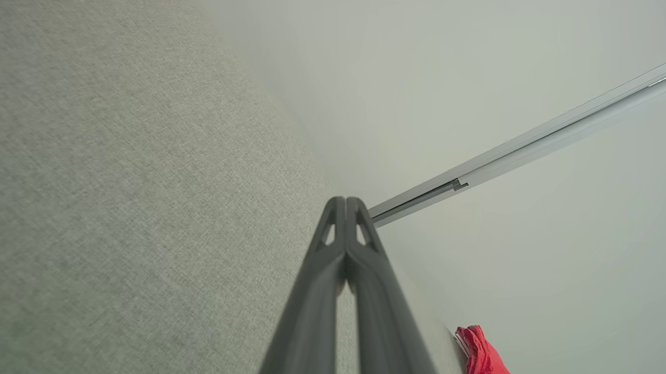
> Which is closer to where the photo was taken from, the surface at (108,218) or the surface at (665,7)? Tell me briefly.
The surface at (108,218) is nearer the lens.
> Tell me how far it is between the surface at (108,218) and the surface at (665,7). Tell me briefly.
Roughly 86.6 centimetres in a straight line.
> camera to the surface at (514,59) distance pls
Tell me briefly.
The camera is 57.1 centimetres from the surface at (514,59).
